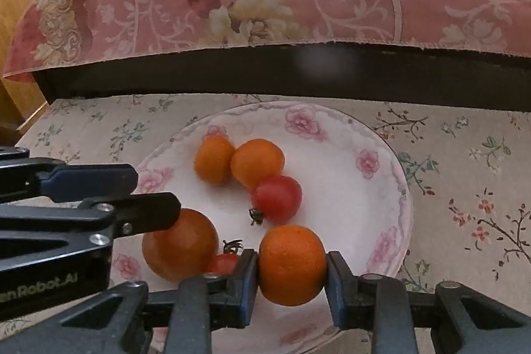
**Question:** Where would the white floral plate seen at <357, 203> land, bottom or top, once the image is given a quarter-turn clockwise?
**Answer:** bottom

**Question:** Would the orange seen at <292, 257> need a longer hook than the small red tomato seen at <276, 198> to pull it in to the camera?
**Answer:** no

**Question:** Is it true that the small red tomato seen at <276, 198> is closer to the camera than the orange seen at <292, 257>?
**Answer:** no

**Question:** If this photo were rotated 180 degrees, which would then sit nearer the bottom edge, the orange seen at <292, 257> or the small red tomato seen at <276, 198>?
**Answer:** the small red tomato

